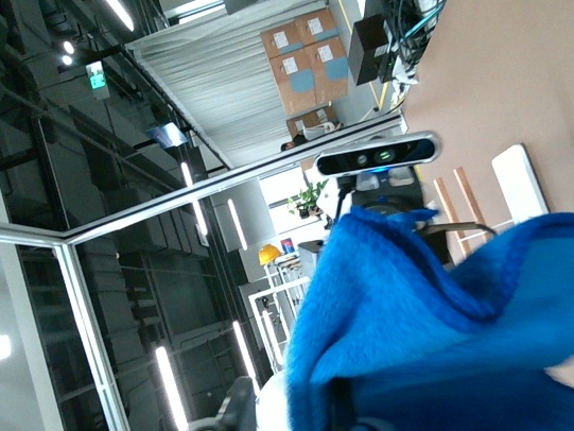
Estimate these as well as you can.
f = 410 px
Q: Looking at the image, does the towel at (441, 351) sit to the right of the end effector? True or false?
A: true
